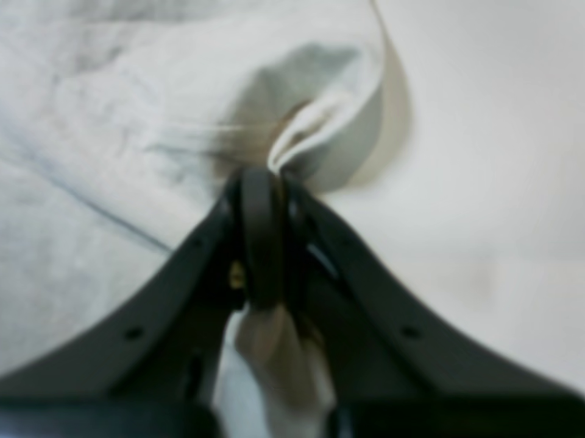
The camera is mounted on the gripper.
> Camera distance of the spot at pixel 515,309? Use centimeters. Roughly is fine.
12 centimeters
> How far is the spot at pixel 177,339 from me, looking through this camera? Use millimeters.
62 millimeters
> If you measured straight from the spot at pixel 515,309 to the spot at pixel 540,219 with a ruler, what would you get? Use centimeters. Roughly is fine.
3 centimeters
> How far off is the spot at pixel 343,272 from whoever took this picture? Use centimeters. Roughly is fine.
7 centimeters
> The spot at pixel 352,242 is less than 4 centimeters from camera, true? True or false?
false
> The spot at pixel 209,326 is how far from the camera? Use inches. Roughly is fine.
3 inches
